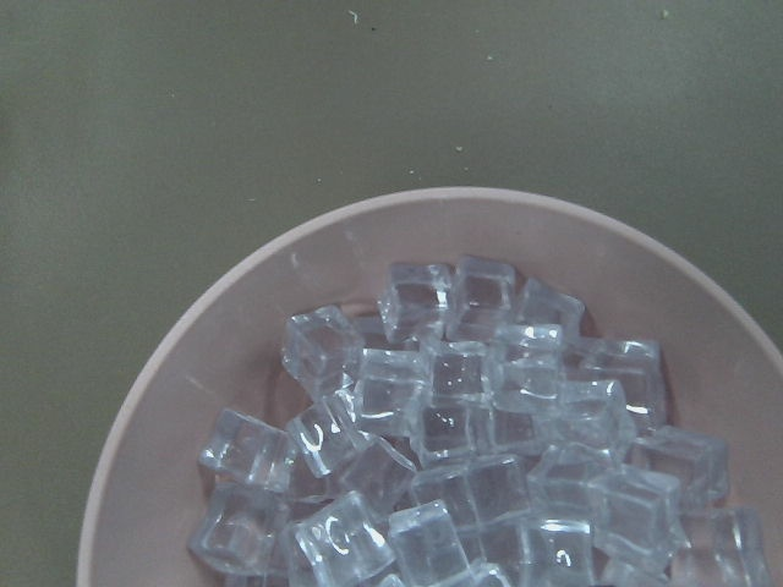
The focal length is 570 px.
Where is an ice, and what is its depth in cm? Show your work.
Location: (322, 349)
Edge pixels: (305, 313), (339, 388)
Apparent size = √((339 - 305)² + (388 - 313)²) = 82 px
Physical size ≈ 2.9 cm
Depth = focal length × physical size / apparent size = 570 × 2.9 / 82 = 20.2 cm
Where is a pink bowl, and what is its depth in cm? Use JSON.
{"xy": [215, 361], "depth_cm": 17.1}
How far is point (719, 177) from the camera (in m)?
0.27
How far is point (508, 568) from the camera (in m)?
0.18
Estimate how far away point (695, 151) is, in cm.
27.1
